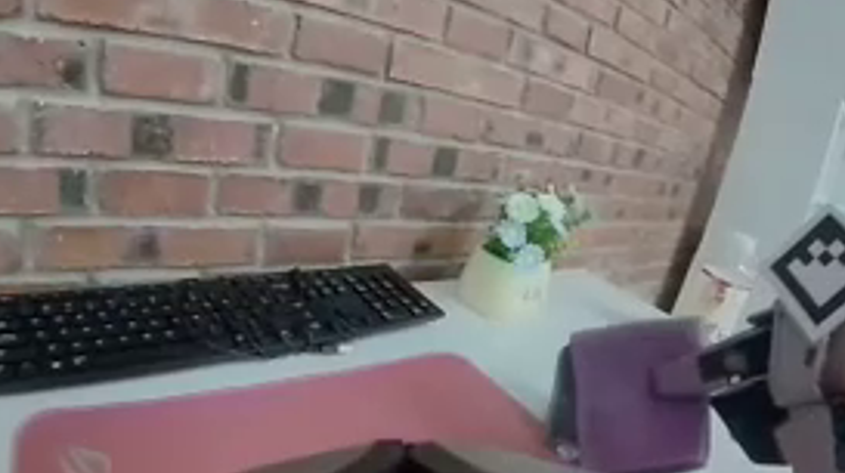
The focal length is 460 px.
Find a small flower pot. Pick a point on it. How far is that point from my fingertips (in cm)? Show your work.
Where the fingertips would meet: pixel (436, 438), depth ≈ 11.0 cm
Small flower pot: pixel (502, 292), depth ≈ 58.6 cm
Forward = object depth − fingertip depth = 58.6 − 11.0 = 47.6 cm
Right of the fingertips ≈ 11.8 cm
Down from the fingertips ≈ 3.4 cm
Total distance = √(forward² + right² + down²) = √(47.6² + 11.8² + 3.4²) = 49.2 cm
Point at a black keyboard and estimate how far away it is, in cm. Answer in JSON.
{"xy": [116, 329], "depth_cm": 35.5}
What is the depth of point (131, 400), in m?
0.312
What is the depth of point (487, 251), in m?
0.595
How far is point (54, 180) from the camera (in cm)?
37.6
